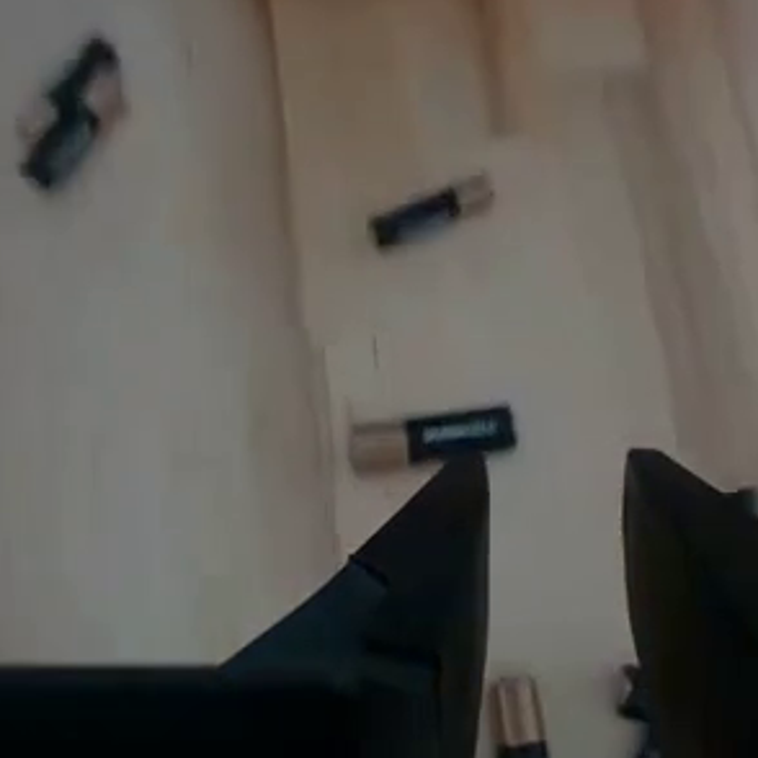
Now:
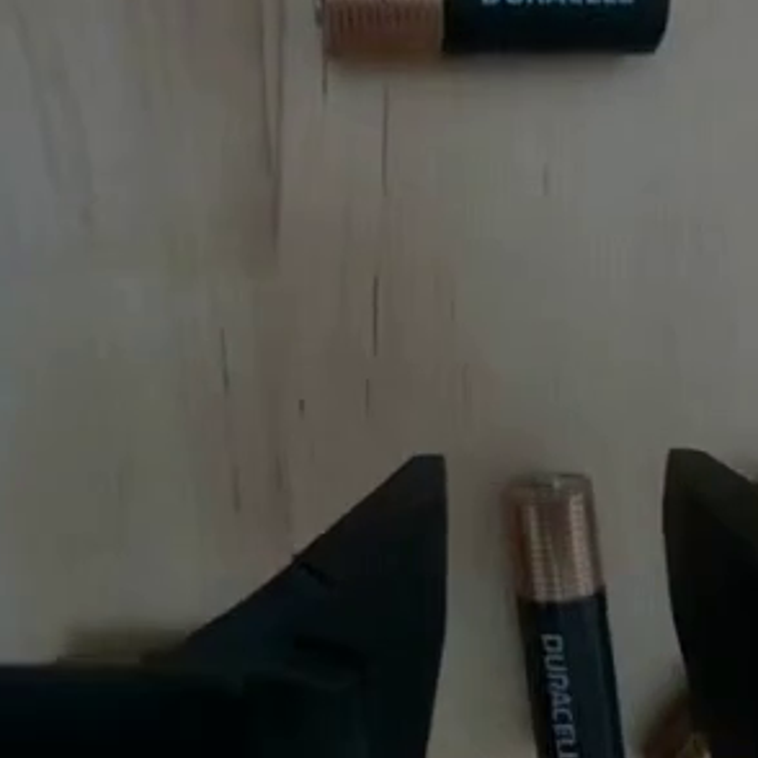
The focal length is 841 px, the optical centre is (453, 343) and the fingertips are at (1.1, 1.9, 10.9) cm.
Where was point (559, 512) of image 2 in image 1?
[513, 694]
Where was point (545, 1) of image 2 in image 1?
[455, 436]
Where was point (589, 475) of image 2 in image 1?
[533, 677]
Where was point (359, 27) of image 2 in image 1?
[369, 458]
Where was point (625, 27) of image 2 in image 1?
[495, 441]
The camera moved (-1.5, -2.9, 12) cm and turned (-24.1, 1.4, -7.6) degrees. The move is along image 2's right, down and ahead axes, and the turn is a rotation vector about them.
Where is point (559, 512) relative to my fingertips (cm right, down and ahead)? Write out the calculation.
Match in image 1: (513, 694)
Lens distortion: small
With the camera's turn undone = (513, 694) rotated by (24.1, -1.4, 7.6) degrees = (468, 326)
Parallax in y = 326 - 512 = -186 px
Pixels from centre = 326 - 343 = -17 px
Depth = (focal length * move down - pixels from centre * move ahead) / parallax = (841 * (-2.9) - (-17) * 12) / (-186) = (-2438.9 - (-204)) / (-186) = -2234.9 / (-186) = 12.0 cm
Right of the camera = (x - centre x) * depth / focal length = (559 - 453) * 12.0 / 841 = 1.5 cm
Down from the camera = (y - centre y) * depth / focal length = (512 - 343) * 12.0 / 841 = 2.4 cm
Offset = (right, down, depth) - fingertips = (1.5, 2.4, 12.0) - (1.1, 1.9, 10.9) = (0.4, 0.5, 1.1) cm
Would closing now pinch that exact spot? maybe
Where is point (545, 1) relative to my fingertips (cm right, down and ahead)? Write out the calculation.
Match in image 1: (455, 436)
Lens distortion: small
With the camera's turn undone = (455, 436) rotated by (24.1, -1.4, 7.6) degrees = (445, 72)
Parallax in x = 445 - 545 = -100 px
Pixels from centre = 445 - 453 = -8 px
Depth = (focal length * move right - pixels from centre * move ahead) / parallax = (841 * (-1.5) - (-8) * 12) / (-100) = (-1261.5 - (-96)) / (-100) = -1165.5 / (-100) = 11.7 cm
Right of the camera = (x - centre x) * depth / focal length = (545 - 453) * 11.7 / 841 = 1.3 cm
Down from the camera = (y - centre y) * depth / focal length = (1 - 343) * 11.7 / 841 = -4.8 cm
Offset = (right, down, depth) - fingertips = (1.3, -4.8, 11.7) - (1.1, 1.9, 10.9) = (0.2, -6.7, 0.8) cm
Would closing now pinch that exact spot? no
